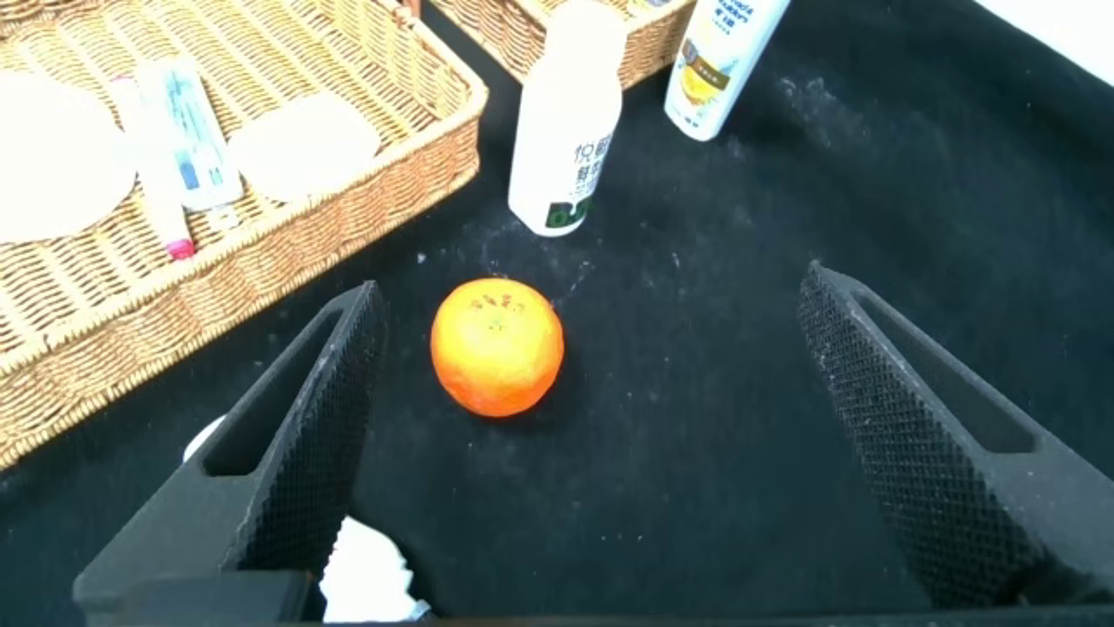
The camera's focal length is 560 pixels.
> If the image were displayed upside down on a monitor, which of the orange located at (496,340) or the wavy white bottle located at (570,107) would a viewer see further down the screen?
the wavy white bottle
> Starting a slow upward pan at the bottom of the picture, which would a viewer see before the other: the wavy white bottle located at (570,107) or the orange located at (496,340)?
the orange
